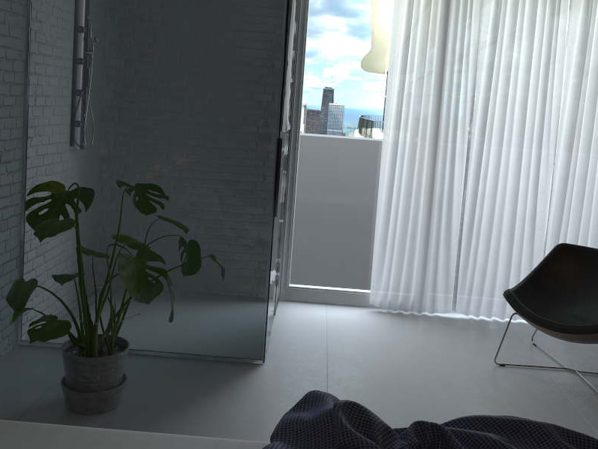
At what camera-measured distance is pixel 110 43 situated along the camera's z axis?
3.52 m

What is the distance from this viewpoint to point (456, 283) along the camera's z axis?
4.85 metres

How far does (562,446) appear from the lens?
181 centimetres

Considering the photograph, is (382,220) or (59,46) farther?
(382,220)

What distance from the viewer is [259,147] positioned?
3.59m

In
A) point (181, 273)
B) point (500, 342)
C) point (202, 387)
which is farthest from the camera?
point (500, 342)

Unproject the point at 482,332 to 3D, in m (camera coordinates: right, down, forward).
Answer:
(1.25, 0.73, 4.59)

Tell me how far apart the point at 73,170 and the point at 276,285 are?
63.4 inches

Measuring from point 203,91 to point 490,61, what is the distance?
2124mm

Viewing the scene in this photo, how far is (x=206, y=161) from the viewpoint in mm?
3618

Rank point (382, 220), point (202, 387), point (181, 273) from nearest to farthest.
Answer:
1. point (202, 387)
2. point (181, 273)
3. point (382, 220)

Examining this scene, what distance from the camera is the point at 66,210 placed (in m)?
3.17

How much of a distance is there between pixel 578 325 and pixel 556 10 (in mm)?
2211

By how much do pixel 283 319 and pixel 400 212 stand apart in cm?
113

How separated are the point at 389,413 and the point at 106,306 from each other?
1658 mm

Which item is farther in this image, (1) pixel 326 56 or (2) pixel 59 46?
(1) pixel 326 56

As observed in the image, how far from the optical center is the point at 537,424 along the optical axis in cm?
188

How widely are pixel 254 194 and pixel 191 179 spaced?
1.17 ft

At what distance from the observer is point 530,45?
448 centimetres

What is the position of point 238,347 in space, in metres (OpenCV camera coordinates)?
(-0.34, 0.69, 3.81)

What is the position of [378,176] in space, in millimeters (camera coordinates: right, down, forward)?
(584, -356, 4854)

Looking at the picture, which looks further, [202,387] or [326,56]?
[326,56]

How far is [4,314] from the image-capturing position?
364 centimetres
